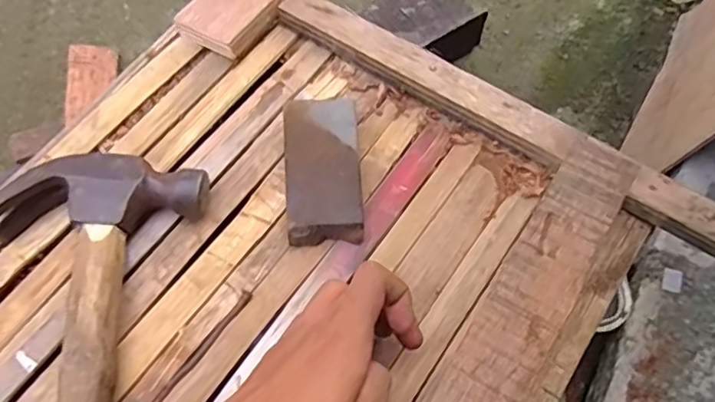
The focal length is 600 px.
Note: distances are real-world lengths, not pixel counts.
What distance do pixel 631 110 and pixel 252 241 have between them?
2.490ft

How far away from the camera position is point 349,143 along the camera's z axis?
40.4cm

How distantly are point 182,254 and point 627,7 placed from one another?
923 mm

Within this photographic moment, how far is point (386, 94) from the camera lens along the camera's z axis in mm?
446

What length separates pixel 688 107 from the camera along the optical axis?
2.575ft

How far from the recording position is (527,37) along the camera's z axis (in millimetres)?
983

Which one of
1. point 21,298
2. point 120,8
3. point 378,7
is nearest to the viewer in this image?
point 21,298

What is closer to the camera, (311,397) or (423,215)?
(311,397)

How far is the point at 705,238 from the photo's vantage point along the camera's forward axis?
390 millimetres

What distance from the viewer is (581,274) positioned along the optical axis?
0.333 meters

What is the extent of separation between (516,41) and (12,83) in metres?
0.800

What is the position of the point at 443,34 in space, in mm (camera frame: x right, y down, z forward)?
(128, -248, 894)

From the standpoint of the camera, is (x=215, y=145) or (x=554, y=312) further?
(x=215, y=145)

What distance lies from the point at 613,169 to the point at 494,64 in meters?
0.623

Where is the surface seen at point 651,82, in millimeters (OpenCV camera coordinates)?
(478, -192, 977)

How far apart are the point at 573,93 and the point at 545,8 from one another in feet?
0.587

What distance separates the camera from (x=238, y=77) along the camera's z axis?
449mm

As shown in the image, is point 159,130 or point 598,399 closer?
point 159,130

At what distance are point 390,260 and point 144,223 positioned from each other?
0.161 meters

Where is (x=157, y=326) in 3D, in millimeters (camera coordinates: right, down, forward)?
(-123, 77, 369)

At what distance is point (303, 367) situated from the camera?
10.81 inches

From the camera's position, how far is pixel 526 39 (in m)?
0.981

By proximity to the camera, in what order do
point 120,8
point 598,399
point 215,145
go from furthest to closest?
point 120,8 → point 598,399 → point 215,145
